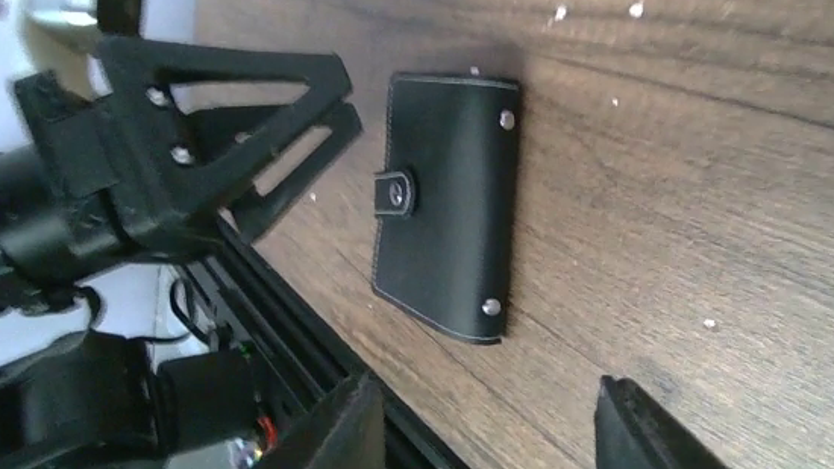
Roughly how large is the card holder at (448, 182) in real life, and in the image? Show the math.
Real size ≈ 10.2 cm
Edges: (436, 328), (453, 75)
Size in the image = sqrt((453 - 436)^2 + (328 - 75)^2) = 254 px
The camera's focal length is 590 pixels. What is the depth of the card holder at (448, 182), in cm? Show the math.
Depth = focal length * real size / size in the image = 590 * 10.2 / 254 = 23.7 cm
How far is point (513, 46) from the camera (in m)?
0.236
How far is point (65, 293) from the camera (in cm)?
22.7
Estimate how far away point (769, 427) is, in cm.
16.4
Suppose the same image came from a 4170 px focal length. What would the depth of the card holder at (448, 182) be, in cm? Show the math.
Depth = focal length * real size / size in the image = 4170 * 10.2 / 254 = 167.5 cm
